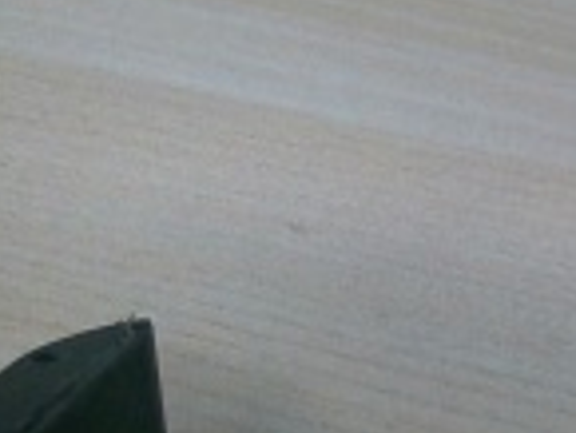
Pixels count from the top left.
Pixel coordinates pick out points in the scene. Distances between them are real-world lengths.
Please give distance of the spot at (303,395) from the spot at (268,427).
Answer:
6mm
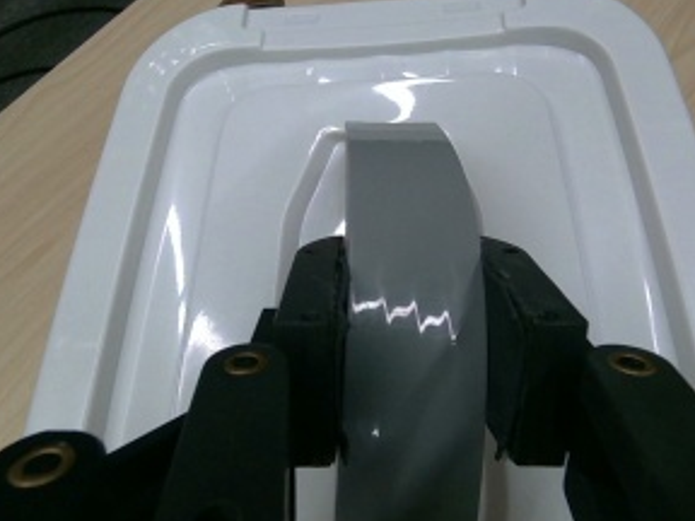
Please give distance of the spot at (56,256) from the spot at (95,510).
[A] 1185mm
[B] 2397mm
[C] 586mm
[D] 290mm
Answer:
[D] 290mm
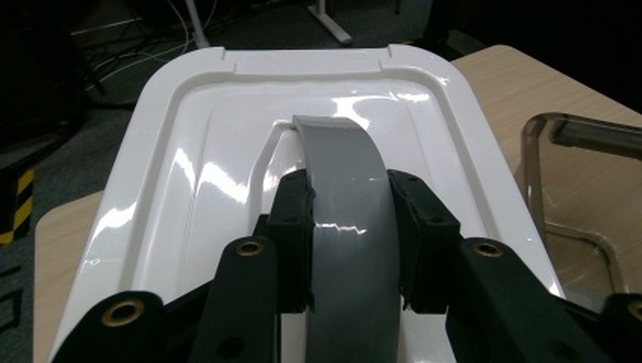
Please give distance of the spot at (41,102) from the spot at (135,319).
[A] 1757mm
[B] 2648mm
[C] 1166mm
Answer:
[A] 1757mm
